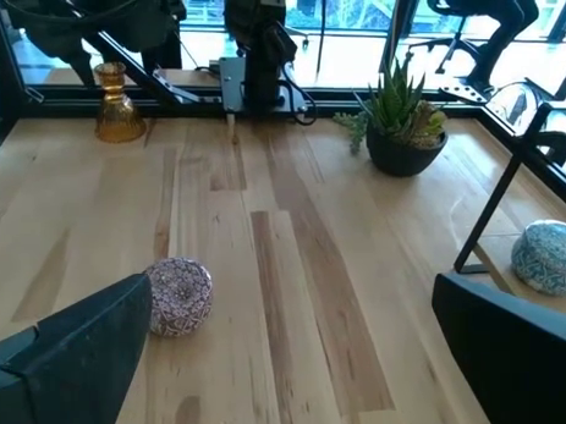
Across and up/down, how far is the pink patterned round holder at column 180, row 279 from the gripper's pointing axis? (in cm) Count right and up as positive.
[-7.9, -10.3]
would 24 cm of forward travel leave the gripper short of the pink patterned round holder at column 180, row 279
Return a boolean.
False
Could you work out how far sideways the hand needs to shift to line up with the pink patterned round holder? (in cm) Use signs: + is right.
-7.9
